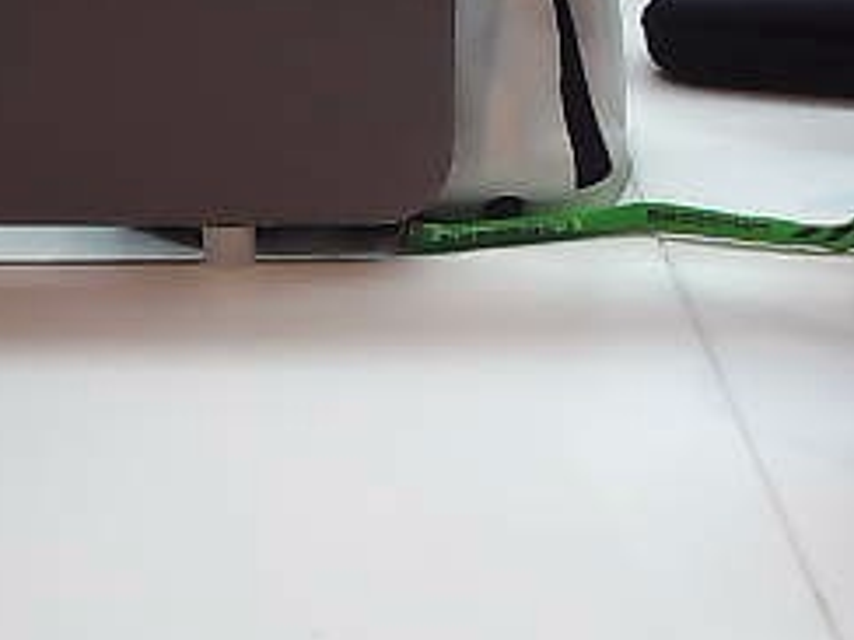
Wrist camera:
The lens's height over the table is 0.24 m.
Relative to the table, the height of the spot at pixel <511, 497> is 0.00 m.
